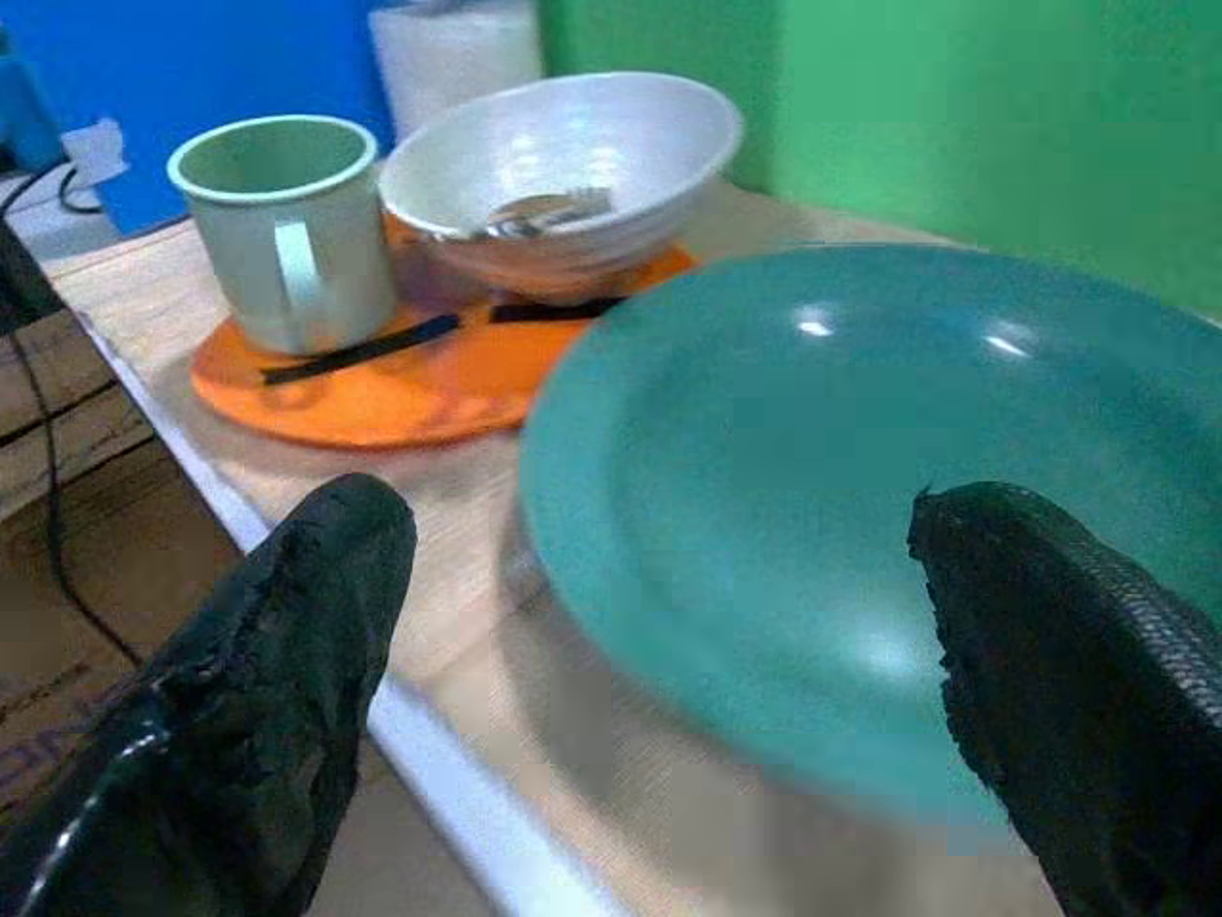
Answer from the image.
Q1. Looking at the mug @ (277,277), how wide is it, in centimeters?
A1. about 6.7 centimeters

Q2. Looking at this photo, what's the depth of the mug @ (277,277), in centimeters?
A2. about 30.0 centimeters

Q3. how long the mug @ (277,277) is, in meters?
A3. about 0.105 meters

